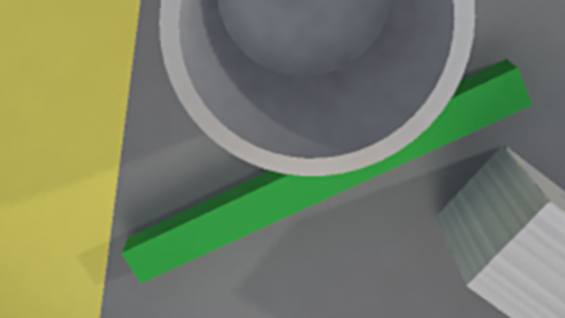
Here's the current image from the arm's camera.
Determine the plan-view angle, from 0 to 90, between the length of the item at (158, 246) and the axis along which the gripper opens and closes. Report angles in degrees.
26 deg
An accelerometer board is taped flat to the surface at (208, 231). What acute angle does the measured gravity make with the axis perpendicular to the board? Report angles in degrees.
0 deg
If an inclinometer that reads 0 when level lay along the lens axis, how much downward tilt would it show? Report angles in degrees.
70 deg
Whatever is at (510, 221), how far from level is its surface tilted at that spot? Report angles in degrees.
90 deg
